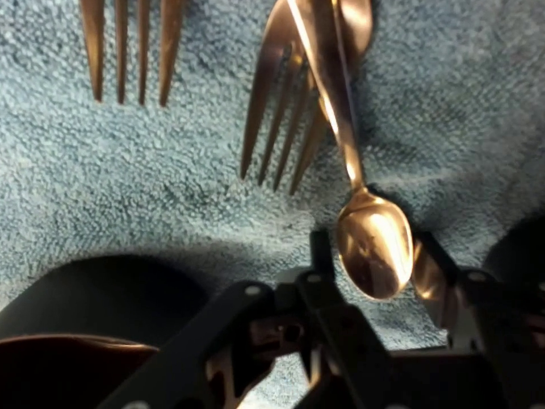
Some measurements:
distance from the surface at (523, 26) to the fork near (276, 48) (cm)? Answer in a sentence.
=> As the crow flies, the surface at (523, 26) to the fork near (276, 48) is 7.1 cm.
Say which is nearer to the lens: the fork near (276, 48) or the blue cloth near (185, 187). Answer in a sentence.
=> In the depth comparison of the fork near (276, 48) and the blue cloth near (185, 187), the closer one is the fork.
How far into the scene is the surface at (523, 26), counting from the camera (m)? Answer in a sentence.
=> The estimated depth of the surface at (523, 26) from the camera is 0.116 m.
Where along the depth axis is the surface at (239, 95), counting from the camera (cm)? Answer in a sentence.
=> Relative to the camera, the surface at (239, 95) sits at a depth of 12.9 cm.
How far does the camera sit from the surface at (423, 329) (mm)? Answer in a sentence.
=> From the lens, the surface at (423, 329) is about 198 mm away.
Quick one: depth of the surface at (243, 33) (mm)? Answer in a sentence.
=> From the lens, the surface at (243, 33) is about 119 mm away.
